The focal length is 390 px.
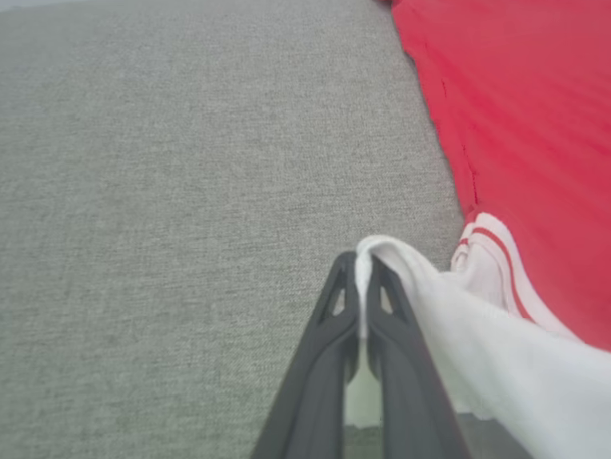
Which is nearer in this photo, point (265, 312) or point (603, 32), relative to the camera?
point (265, 312)

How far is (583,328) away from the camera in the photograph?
128 mm

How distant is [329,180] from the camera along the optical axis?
7.38 inches

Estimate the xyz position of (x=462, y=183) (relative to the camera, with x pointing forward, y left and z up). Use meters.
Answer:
(0.177, -0.074, 0.022)

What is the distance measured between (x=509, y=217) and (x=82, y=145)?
0.700 ft

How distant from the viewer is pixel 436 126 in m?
0.20

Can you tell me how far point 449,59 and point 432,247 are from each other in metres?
0.15

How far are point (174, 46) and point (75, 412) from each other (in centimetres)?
23.2

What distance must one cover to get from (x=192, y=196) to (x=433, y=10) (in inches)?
9.45

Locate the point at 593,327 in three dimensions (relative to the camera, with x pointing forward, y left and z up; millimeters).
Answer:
(128, -107, -37)

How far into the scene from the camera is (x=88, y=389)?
0.476 ft

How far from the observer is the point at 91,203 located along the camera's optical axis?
193 mm

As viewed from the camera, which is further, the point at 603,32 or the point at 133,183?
the point at 603,32

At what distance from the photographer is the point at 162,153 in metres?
0.21

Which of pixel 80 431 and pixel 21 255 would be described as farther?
pixel 21 255

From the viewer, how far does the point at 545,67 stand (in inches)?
9.27

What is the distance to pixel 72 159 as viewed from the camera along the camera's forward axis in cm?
21.4

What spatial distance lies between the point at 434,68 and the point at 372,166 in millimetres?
96

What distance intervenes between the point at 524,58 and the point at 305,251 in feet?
0.69

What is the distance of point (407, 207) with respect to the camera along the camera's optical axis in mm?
174

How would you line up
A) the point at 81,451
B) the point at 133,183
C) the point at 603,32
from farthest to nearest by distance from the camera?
the point at 603,32
the point at 133,183
the point at 81,451

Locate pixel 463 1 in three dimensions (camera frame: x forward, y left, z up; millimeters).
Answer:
(307, -130, 192)

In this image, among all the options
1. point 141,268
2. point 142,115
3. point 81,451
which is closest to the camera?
point 81,451
